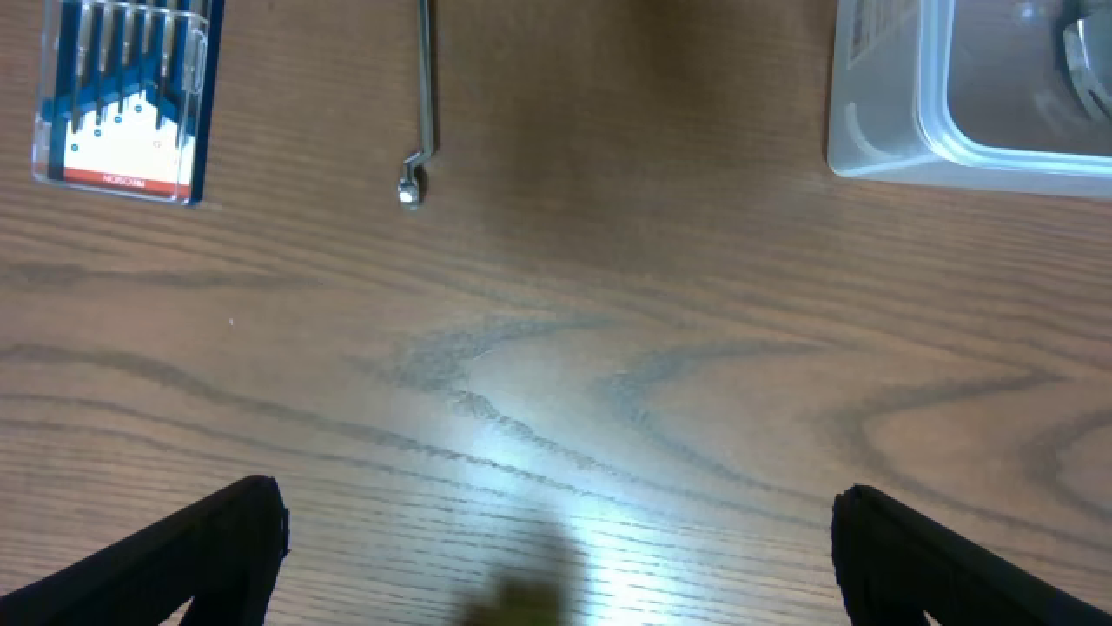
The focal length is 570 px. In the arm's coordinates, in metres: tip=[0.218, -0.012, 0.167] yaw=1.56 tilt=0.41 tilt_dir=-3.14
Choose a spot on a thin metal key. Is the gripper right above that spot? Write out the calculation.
Thin metal key: pixel (410, 185)
Where the gripper would land: (560, 366)
Offset right in the image ~ -0.071 m
Offset up in the image ~ 0.085 m
Image right, in the arm's axes = (cos(yaw), sin(yaw)) = (cos(1.56), sin(1.56)) = (0.011, 1.000)
Image up, in the arm's axes = (-sin(yaw), cos(yaw)) = (-1.000, 0.011)
Move = offset right * image right + offset up * image up = -0.071 * (0.011, 1.000) + 0.085 * (-1.000, 0.011) = (-0.086, -0.070) m
Goal = tip + move = (0.218, -0.012) + (-0.086, -0.070) = (0.132, -0.082) m
Distance to move = sqrt((-0.086)**2 + (-0.070)**2) = 0.111 m
Lined up (within 0.02 m)? 0.111 >= 0.02, so no
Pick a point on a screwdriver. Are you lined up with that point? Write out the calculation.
Screwdriver: pixel (79, 70)
Where the gripper would land: (560, 366)
Offset right in the image ~ -0.228 m
Offset up in the image ~ 0.138 m
Image right, in the arm's axes = (cos(yaw), sin(yaw)) = (cos(1.56), sin(1.56)) = (0.011, 1.000)
Image up, in the arm's axes = (-sin(yaw), cos(yaw)) = (-1.000, 0.011)
Move = offset right * image right + offset up * image up = -0.228 * (0.011, 1.000) + 0.138 * (-1.000, 0.011) = (-0.141, -0.226) m
Goal = tip + move = (0.218, -0.012) + (-0.141, -0.226) = (0.077, -0.238) m
Distance to move = sqrt((-0.141)**2 + (-0.226)**2) = 0.266 m
Lined up (within 0.02 m)? 0.266 >= 0.02, so no
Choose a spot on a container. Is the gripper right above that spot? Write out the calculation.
Container: pixel (982, 89)
Where the gripper would land: (560, 366)
Offset right in the image ~ 0.196 m
Offset up in the image ~ 0.132 m
Image right, in the arm's axes = (cos(yaw), sin(yaw)) = (cos(1.56), sin(1.56)) = (0.011, 1.000)
Image up, in the arm's axes = (-sin(yaw), cos(yaw)) = (-1.000, 0.011)
Move = offset right * image right + offset up * image up = 0.196 * (0.011, 1.000) + 0.132 * (-1.000, 0.011) = (-0.130, 0.197) m
Goal = tip + move = (0.218, -0.012) + (-0.130, 0.197) = (0.088, 0.185) m
Distance to move = sqrt((-0.130)**2 + 0.197**2) = 0.236 m
Lined up (within 0.02 m)? 0.236 >= 0.02, so no
